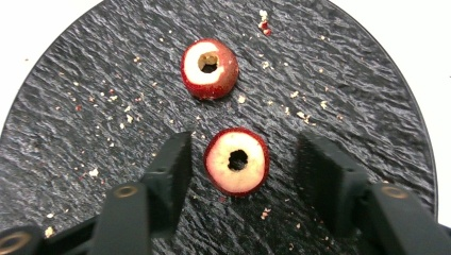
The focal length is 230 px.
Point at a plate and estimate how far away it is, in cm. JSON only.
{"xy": [352, 86], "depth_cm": 11.0}
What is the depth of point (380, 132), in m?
0.104
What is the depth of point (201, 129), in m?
0.125
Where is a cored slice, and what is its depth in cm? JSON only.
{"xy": [237, 162], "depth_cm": 10.5}
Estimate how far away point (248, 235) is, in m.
0.114
